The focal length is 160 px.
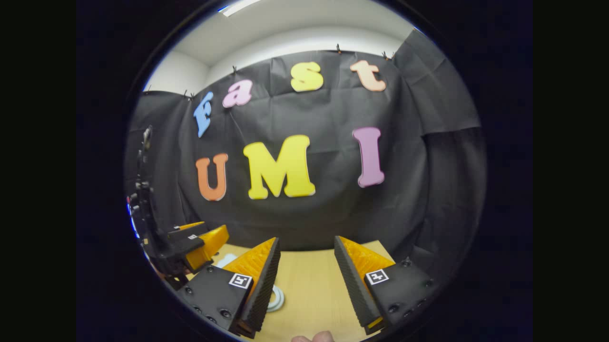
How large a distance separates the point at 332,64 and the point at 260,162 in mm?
811

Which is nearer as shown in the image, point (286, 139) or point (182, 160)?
point (286, 139)

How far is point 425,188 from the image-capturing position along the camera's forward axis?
0.721 meters

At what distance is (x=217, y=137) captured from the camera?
0.790 metres

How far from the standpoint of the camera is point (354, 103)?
68.4cm

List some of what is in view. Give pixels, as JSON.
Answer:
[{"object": "suitcase handle", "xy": [276, 299]}, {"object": "table", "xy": [314, 289]}, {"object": "person", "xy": [317, 340]}]

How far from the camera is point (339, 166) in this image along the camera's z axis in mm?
670

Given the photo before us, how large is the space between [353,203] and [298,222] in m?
0.295

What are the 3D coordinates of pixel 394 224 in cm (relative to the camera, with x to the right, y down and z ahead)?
(51.0, 33.5, 71.6)

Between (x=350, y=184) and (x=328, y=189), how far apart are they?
0.352ft

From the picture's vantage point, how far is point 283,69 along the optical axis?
0.708 meters

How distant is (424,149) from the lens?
70.5 centimetres

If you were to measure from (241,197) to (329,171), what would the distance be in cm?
49.1

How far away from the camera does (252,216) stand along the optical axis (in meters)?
0.749

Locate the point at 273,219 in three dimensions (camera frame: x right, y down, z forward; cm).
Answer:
(-17.0, 27.2, 73.5)

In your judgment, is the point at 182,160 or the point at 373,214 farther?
the point at 182,160

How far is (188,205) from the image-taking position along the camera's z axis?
33.95 inches
